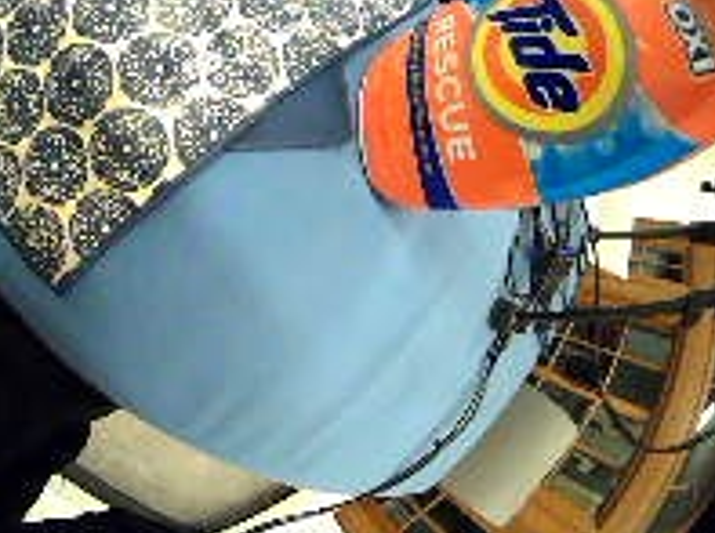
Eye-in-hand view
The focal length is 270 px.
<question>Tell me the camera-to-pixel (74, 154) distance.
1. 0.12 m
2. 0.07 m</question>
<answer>2</answer>
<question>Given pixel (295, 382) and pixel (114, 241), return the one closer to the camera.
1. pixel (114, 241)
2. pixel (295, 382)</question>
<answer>1</answer>
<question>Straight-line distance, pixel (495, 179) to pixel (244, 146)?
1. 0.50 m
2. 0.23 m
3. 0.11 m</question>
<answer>3</answer>
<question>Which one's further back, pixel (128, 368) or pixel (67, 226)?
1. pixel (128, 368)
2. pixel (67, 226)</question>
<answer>1</answer>
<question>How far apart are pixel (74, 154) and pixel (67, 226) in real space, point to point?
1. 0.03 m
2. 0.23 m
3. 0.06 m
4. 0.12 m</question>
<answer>1</answer>
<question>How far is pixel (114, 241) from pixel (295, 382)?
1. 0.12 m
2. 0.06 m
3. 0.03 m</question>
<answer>1</answer>
